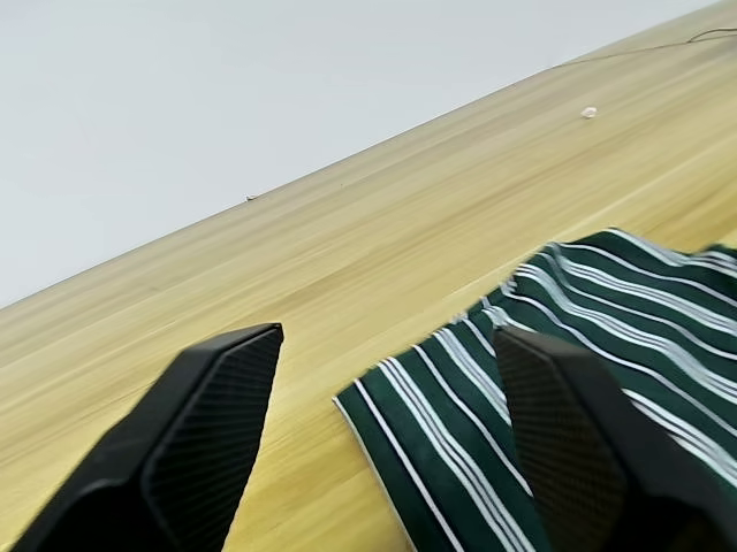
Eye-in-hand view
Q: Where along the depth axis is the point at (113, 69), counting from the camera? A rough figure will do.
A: 536 millimetres
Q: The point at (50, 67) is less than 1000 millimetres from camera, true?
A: Yes
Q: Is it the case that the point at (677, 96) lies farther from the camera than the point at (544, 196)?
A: Yes
